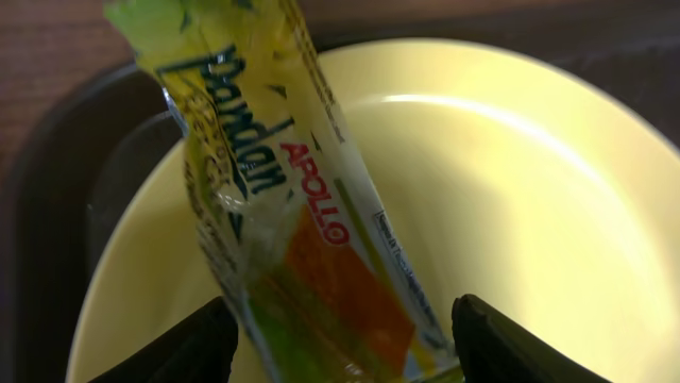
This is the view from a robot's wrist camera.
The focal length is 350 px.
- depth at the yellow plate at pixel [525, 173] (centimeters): 11
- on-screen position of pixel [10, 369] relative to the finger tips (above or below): below
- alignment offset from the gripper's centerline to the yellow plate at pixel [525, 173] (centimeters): right: 6 / up: 3
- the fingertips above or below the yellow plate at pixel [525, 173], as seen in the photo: below
